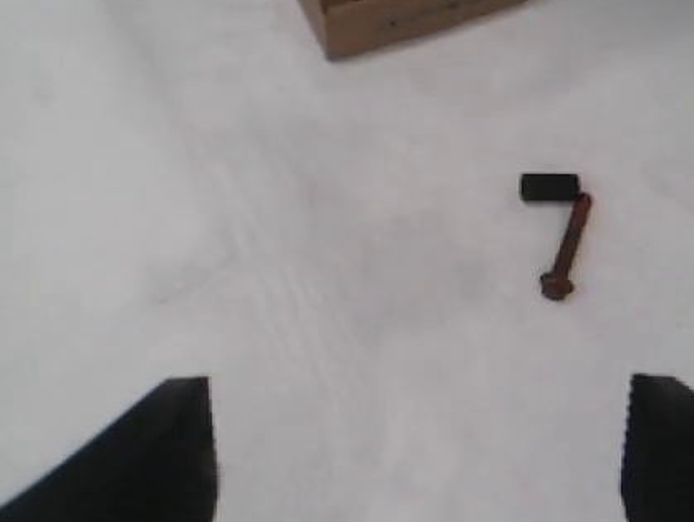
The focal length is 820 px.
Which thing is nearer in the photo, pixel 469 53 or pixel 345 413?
pixel 345 413

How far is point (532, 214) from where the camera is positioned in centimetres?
48.2

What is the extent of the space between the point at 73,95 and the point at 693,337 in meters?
0.39

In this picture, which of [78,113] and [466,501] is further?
[78,113]

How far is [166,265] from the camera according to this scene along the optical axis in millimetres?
470

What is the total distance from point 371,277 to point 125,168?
0.16m

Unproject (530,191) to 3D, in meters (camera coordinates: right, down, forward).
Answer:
(0.108, -0.041, 0.474)

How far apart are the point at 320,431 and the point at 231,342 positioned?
6.9 centimetres

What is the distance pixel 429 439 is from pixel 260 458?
0.09 meters

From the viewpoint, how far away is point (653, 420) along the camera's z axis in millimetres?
104

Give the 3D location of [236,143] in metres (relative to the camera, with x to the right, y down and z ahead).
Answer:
(-0.067, -0.071, 0.496)

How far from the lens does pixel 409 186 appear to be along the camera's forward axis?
19.19 inches

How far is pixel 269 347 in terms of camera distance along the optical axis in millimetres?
455

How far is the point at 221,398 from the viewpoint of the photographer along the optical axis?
17.56 inches

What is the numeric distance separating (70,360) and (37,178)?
0.11m

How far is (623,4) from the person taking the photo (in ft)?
1.75

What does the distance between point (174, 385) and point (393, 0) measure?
405mm

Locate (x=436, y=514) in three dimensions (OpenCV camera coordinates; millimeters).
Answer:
(46, 130, 426)

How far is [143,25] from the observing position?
1.718ft

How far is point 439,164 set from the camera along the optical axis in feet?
1.62

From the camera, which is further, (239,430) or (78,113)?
(78,113)
